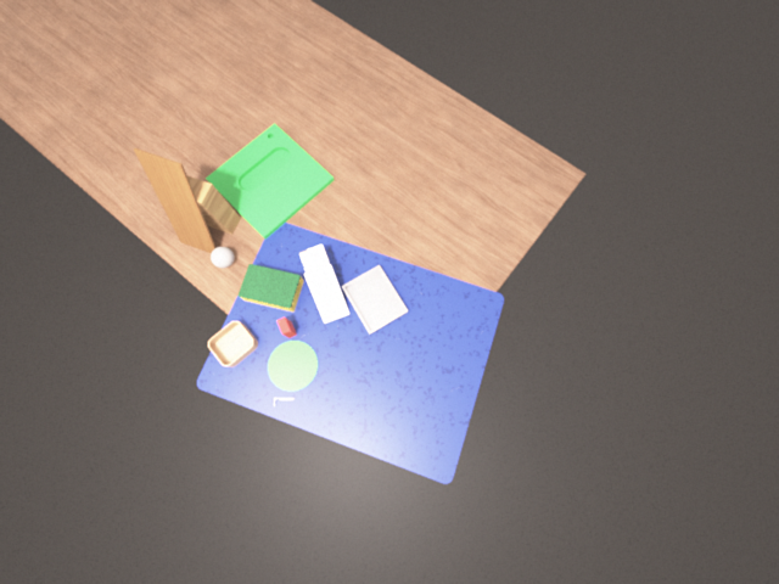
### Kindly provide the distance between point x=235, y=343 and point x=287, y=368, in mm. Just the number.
115

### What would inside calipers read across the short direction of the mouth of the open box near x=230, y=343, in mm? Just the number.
60

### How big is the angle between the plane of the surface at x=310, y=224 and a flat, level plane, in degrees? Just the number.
0

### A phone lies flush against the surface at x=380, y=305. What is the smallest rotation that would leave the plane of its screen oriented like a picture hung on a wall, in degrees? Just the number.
90

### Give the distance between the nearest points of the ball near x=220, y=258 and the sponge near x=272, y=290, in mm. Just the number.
41

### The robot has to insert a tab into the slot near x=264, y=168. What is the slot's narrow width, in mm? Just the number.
47

